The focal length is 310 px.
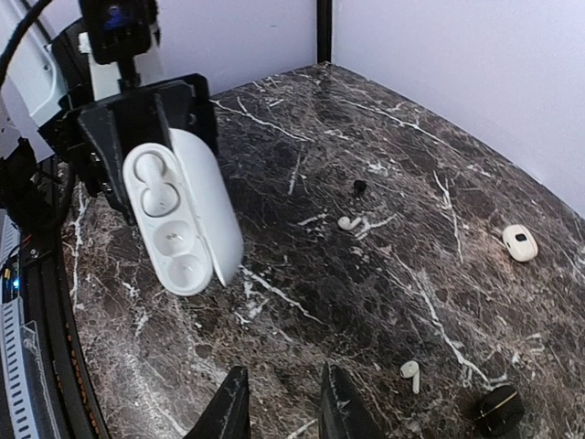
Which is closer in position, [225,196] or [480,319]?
[225,196]

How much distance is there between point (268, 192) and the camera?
16.76 inches

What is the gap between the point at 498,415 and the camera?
196 mm

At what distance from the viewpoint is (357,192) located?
412mm

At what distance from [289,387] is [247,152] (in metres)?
0.35

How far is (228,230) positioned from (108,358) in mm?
266

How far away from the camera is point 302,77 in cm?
69.0

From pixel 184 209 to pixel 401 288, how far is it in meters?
0.27

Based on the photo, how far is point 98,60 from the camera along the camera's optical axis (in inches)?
5.41

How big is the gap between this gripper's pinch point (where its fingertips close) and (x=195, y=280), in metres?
0.06

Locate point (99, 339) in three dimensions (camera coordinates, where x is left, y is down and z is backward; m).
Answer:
(0.203, 0.131, -0.287)

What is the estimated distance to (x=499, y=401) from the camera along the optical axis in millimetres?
206

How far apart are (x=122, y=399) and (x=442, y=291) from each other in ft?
1.17

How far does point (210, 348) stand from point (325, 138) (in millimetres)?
371

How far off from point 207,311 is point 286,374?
10.6cm

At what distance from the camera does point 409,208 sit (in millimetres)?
396

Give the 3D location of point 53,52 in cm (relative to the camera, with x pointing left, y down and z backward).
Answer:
(19.6, -14.3, -19.0)

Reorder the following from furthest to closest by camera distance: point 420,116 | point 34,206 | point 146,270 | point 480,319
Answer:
point 420,116, point 34,206, point 146,270, point 480,319

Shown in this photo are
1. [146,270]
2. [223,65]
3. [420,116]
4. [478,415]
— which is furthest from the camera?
[223,65]

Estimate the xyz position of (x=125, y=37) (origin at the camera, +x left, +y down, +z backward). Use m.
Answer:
(0.085, -0.098, -0.135)

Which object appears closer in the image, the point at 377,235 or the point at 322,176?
the point at 377,235

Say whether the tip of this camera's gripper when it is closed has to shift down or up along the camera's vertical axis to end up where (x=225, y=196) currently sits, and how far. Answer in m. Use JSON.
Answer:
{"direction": "up", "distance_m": 0.061}

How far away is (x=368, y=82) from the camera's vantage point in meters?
0.66

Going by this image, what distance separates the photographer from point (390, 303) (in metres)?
0.31

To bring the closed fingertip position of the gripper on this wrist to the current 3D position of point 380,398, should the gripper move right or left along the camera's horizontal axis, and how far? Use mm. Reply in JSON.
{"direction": "right", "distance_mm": 87}

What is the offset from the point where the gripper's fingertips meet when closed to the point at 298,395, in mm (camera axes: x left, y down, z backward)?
(-13, 105, -158)

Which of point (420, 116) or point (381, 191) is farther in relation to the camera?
point (420, 116)
